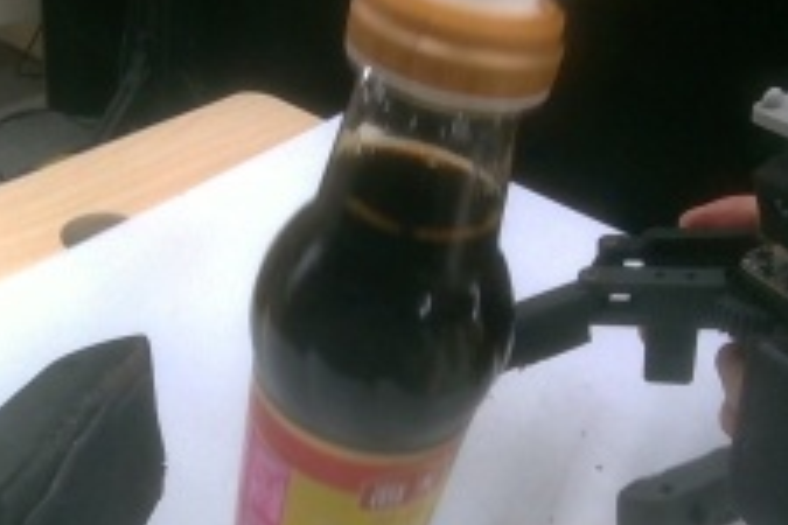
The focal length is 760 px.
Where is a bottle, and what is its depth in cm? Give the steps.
Position in the image: (383, 306)
Edges: (256, 283), (507, 326)
Apparent size = sqrt((507 - 256)^2 + (326 - 283)^2) = 255 px
Real size: about 5.9 cm
Distance from the camera = focal length * real size / apparent size = 760 * 5.9 / 255 = 17.6 cm
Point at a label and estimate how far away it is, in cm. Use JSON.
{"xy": [337, 505], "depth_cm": 19.6}
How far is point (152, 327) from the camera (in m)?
0.39
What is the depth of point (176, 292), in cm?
41.4
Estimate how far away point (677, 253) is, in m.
0.27
